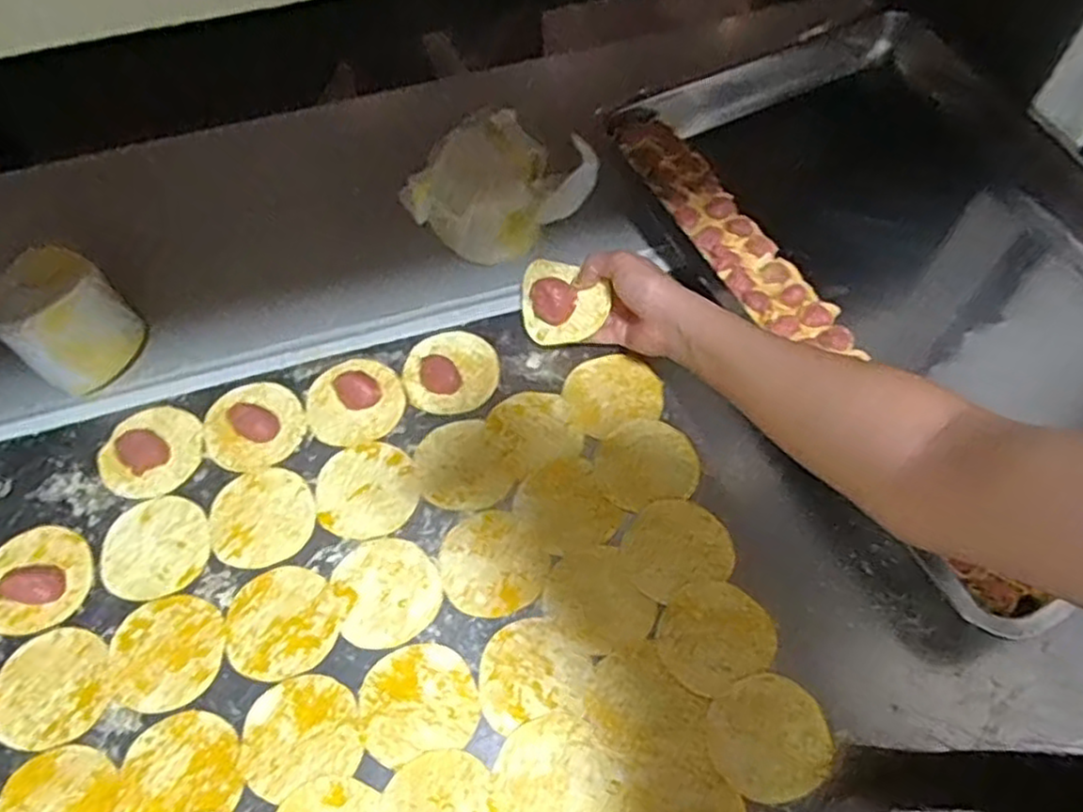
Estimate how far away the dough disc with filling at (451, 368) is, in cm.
61.6
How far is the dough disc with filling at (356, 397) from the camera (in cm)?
59.9
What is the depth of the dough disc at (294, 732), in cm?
49.2
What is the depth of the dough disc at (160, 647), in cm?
51.8
